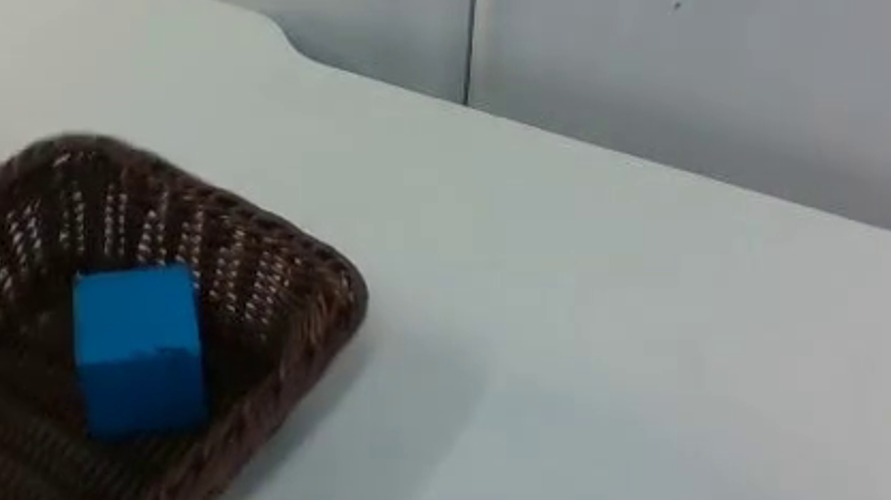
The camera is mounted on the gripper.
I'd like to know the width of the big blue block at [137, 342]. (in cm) 4.9 cm
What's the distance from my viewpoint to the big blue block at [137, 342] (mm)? 519 mm
